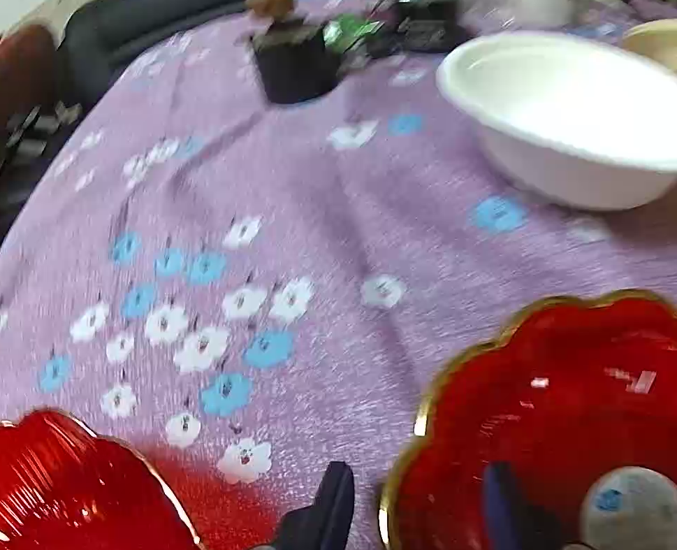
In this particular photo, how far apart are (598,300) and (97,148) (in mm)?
397

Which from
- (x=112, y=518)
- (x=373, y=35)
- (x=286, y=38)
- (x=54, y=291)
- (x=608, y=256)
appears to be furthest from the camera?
(x=373, y=35)

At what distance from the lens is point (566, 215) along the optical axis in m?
0.187

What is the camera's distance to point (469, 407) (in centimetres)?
12.6

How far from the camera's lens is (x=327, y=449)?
0.143 metres

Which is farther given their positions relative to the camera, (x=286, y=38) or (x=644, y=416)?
(x=286, y=38)

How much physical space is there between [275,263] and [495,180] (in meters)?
0.119

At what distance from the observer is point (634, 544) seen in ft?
0.313

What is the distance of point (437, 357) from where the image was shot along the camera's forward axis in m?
0.157

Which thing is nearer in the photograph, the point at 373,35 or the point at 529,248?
the point at 529,248

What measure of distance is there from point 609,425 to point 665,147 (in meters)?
0.165

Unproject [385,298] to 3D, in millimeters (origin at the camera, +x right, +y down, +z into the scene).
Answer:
(19, 10, 178)

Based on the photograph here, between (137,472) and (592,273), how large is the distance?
0.189m

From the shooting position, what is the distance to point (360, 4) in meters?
0.454

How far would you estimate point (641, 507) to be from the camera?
0.103 meters

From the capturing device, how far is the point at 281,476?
0.140 meters

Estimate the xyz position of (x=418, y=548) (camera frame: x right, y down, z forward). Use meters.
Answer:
(0.020, 0.076, 0.100)

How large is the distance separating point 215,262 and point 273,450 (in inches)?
4.08

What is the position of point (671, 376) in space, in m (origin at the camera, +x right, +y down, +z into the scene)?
(0.121, 0.032, 0.119)

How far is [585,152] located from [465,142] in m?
0.102

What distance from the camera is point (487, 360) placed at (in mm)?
127

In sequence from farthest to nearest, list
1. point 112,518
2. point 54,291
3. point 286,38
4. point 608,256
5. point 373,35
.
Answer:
point 373,35 → point 286,38 → point 54,291 → point 608,256 → point 112,518

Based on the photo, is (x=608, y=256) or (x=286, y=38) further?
(x=286, y=38)
